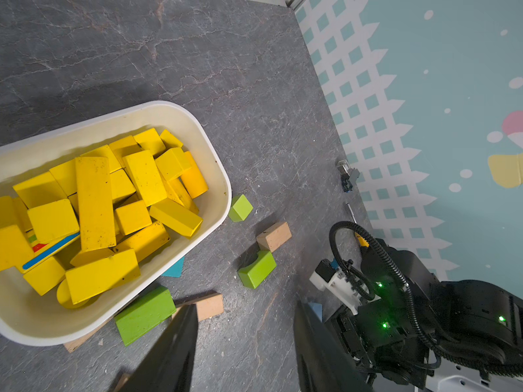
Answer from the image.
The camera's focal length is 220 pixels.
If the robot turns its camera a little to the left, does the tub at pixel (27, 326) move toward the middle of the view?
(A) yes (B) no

(A) yes

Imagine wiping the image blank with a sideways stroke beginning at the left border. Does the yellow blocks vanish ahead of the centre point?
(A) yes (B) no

(A) yes

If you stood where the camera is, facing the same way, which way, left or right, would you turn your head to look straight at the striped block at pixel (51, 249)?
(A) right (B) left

(B) left

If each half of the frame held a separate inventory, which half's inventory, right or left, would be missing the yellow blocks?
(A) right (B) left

(A) right

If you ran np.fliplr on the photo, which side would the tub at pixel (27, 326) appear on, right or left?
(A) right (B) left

(A) right

